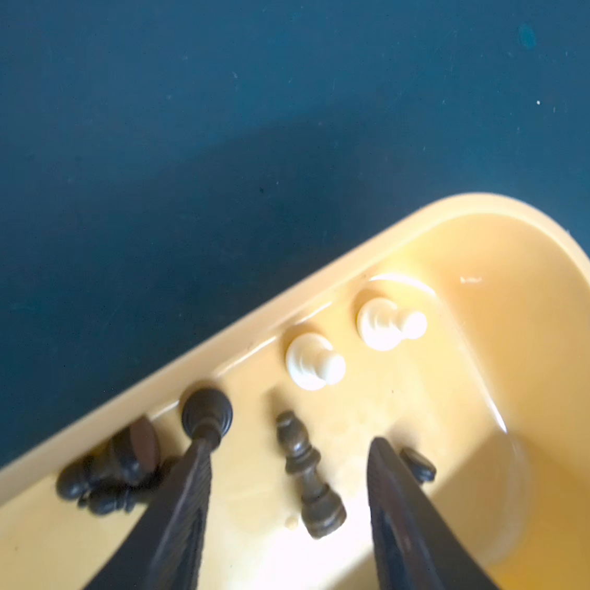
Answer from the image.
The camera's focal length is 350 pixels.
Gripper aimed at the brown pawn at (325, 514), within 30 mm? No
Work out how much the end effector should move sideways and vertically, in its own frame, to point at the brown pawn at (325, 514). Right 14 mm; down 50 mm
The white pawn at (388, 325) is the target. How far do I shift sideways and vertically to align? Right 42 mm; up 1 mm
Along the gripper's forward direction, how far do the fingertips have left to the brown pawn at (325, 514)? 17 mm
